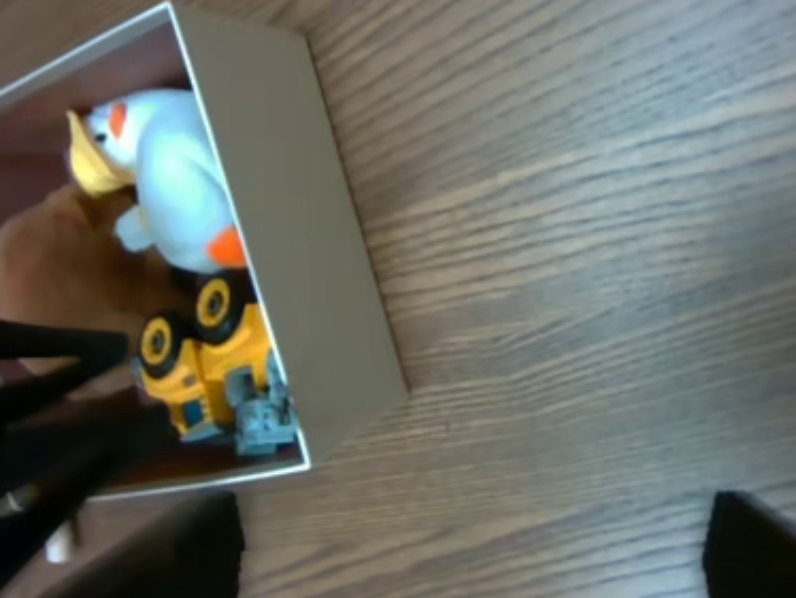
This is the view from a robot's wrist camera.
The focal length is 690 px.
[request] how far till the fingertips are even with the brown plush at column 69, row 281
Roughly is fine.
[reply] The brown plush at column 69, row 281 is 24 centimetres ahead.
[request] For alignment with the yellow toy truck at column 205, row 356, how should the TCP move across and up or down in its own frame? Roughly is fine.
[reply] You'd move 12 centimetres left and 9 centimetres down.
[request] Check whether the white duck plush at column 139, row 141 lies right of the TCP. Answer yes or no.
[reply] no
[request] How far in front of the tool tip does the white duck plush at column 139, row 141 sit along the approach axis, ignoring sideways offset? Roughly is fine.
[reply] About 25 centimetres, forward only.
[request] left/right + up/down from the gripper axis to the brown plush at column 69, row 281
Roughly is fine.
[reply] Move 20 centimetres left and 7 centimetres down.
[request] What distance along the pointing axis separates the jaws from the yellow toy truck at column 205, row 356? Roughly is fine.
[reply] Roughly 20 centimetres.
